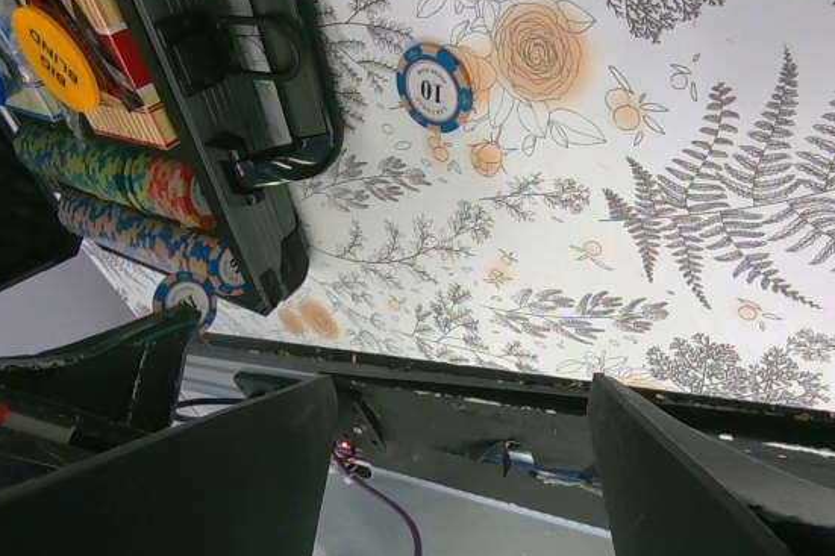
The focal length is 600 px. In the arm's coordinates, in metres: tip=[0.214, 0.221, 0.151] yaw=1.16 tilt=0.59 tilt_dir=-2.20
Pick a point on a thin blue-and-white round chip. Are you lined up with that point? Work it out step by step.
Thin blue-and-white round chip: pixel (432, 78)
Where the gripper would land: (654, 158)
Error right in the picture ≈ -0.103 m
Error up in the picture ≈ 0.012 m
Picture right, in the arm's axes = (cos(yaw), sin(yaw)) = (cos(1.16), sin(1.16)) = (0.399, 0.917)
Picture up, in the arm's axes = (-sin(yaw), cos(yaw)) = (-0.917, 0.399)
Move = error right * picture right + error up * picture up = -0.103 * (0.399, 0.917) + 0.012 * (-0.917, 0.399) = (-0.052, -0.090) m
Goal = tip + move = (0.214, 0.221) + (-0.052, -0.090) = (0.162, 0.131) m
Distance to move = sqrt((-0.052)^2 + (-0.090)^2) = 0.104 m
Lined up (within 0.02 m)? 0.104 >= 0.02, so no
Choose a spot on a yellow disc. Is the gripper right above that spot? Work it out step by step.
Yellow disc: pixel (52, 50)
Where the gripper would land: (654, 158)
Error right in the picture ≈ -0.266 m
Error up in the picture ≈ 0.018 m
Picture right, in the arm's axes = (cos(yaw), sin(yaw)) = (cos(1.16), sin(1.16)) = (0.399, 0.917)
Picture up, in the arm's axes = (-sin(yaw), cos(yaw)) = (-0.917, 0.399)
Move = error right * picture right + error up * picture up = -0.266 * (0.399, 0.917) + 0.018 * (-0.917, 0.399) = (-0.123, -0.237) m
Goal = tip + move = (0.214, 0.221) + (-0.123, -0.237) = (0.091, -0.016) m
Distance to move = sqrt((-0.123)^2 + (-0.237)^2) = 0.267 m
Lined up (within 0.02 m)? 0.267 >= 0.02, so no
